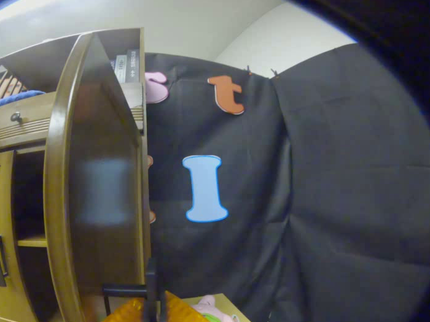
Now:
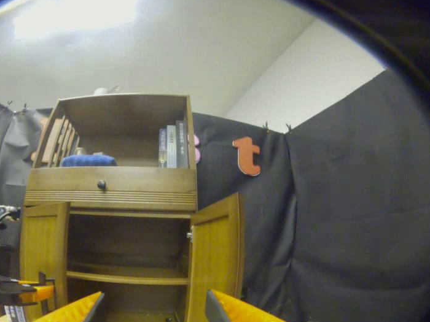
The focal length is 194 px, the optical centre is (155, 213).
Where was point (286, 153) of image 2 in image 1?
[273, 96]
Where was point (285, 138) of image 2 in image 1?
[271, 82]
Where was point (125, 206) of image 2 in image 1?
[40, 136]
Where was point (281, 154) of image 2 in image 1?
[268, 96]
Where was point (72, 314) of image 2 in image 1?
moved
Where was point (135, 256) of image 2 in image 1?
hidden
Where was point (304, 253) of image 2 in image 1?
[304, 208]
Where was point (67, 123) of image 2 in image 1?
[15, 81]
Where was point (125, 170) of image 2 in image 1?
[47, 97]
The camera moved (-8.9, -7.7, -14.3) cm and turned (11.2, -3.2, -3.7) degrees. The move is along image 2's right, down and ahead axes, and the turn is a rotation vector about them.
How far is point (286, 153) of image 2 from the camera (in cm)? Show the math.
Same point in image 1: (273, 96)
Lens distortion: too large to triangulate
Depth by eye: about 78.4 cm
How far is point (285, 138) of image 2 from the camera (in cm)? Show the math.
Same point in image 1: (271, 82)
Lens distortion: too large to triangulate
Depth by eye: about 81.8 cm
